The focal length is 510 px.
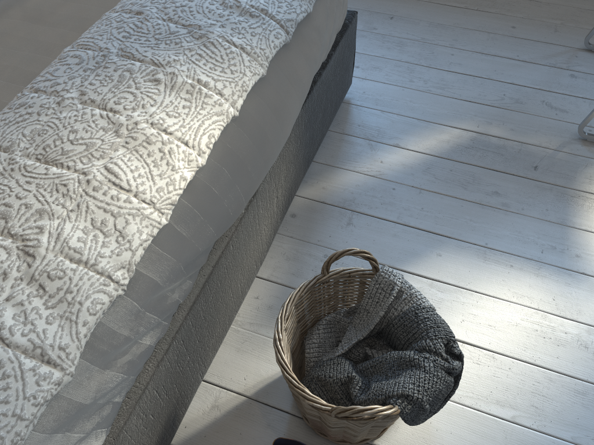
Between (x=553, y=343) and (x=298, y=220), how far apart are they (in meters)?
0.75

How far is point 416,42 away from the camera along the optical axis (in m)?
2.08

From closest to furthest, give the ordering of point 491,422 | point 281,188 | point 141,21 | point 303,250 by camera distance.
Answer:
point 141,21 < point 491,422 < point 281,188 < point 303,250

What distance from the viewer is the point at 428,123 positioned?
1.78 metres

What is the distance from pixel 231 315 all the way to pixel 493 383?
0.65m

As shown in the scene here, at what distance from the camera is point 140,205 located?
2.70 ft

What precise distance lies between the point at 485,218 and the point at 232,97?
0.89m

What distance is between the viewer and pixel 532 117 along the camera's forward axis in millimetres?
1789

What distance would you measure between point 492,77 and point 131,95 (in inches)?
58.0

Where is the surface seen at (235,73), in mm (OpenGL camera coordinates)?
(-123, 317, -1028)

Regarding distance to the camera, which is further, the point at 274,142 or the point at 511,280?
the point at 511,280

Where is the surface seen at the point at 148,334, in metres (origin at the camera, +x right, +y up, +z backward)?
(-0.25, -0.17, -0.86)

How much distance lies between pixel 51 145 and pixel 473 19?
191 cm

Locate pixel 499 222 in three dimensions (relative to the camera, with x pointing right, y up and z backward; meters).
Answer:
(0.59, 0.03, -1.51)

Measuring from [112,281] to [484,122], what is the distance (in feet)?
4.74

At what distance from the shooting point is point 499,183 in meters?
1.60

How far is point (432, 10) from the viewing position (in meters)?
2.23

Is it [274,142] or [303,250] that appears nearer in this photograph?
[274,142]

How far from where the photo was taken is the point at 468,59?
200 centimetres

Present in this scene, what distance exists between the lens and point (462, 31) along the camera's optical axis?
6.97 ft

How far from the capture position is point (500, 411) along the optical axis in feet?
3.87

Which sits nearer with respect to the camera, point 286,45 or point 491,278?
point 286,45

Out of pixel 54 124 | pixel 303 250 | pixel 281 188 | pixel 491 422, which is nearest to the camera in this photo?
pixel 54 124
